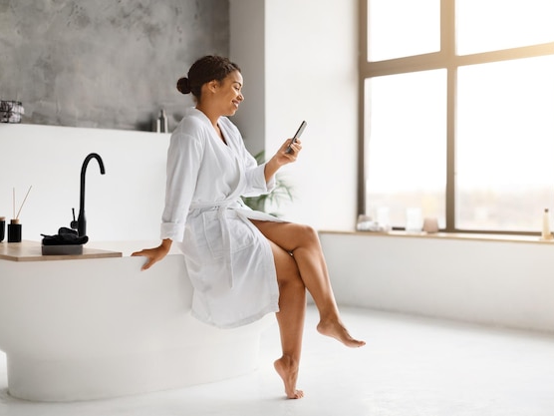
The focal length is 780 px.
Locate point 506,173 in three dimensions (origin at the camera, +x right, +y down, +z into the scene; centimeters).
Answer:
(145, -22, 490)

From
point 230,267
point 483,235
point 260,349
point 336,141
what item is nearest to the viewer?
point 230,267

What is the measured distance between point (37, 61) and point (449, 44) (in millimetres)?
2624

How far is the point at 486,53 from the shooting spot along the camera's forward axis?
16.3 ft

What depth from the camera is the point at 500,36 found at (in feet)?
16.2

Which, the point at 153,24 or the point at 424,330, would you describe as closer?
the point at 424,330

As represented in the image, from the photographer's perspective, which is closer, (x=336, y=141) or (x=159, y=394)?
(x=159, y=394)

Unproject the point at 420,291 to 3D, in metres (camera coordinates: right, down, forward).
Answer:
(0.88, 0.51, 4.77)

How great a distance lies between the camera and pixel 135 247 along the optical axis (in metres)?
3.65

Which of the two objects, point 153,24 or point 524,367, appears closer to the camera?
point 524,367

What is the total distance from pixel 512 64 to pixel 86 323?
3316 millimetres

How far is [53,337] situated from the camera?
2678 millimetres

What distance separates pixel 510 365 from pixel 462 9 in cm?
271

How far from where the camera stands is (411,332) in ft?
13.6

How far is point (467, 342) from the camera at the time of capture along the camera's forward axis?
3844 mm

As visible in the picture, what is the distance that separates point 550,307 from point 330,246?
5.37 ft

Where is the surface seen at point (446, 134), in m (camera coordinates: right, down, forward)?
(1.13, -0.49, 5.19)

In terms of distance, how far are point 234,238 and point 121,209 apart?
6.75ft

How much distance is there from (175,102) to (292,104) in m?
0.78

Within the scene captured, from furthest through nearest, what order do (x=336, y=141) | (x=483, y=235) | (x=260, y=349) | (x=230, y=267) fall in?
1. (x=336, y=141)
2. (x=483, y=235)
3. (x=260, y=349)
4. (x=230, y=267)

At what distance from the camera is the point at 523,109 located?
482 centimetres

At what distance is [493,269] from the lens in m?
4.41

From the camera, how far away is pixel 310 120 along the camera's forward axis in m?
5.39
